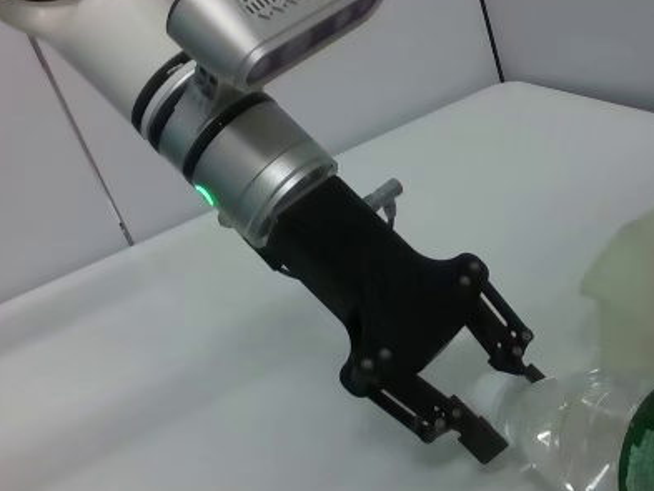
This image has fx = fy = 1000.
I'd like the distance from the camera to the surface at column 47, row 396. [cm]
Roughly 70.1 cm from the viewpoint.
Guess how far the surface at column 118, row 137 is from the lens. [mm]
The depth is 896 mm.
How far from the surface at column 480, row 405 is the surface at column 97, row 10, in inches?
Just about 10.5 in.
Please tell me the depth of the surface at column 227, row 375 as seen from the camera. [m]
About 0.645 m from the camera.
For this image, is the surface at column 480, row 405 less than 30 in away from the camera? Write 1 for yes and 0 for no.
1
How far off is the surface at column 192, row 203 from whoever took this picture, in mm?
It's about 937 mm away.
